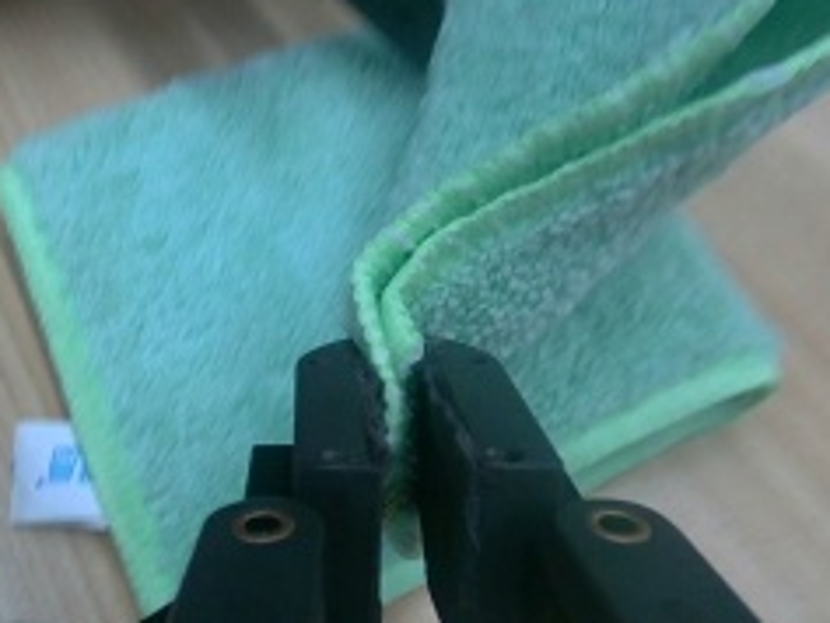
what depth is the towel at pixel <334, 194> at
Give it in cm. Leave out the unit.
17.3
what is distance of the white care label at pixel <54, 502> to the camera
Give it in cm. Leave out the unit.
15.2
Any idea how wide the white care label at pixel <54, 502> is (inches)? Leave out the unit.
0.6
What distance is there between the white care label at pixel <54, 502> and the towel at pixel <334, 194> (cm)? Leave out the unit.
8.9
